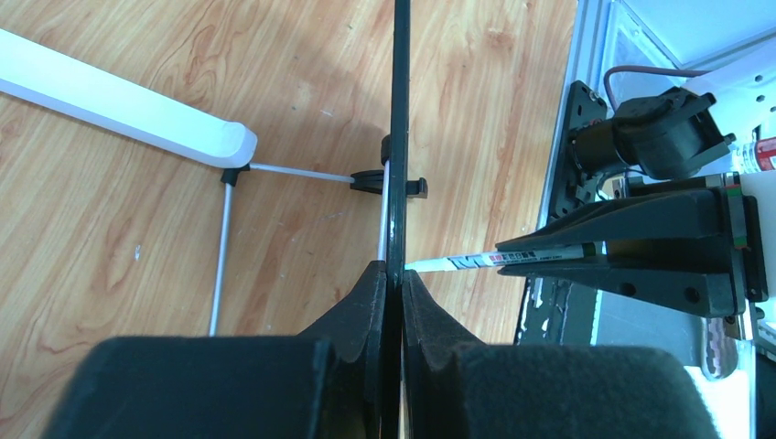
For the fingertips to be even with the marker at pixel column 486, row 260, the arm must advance 7.2 cm.
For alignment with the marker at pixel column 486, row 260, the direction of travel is right.
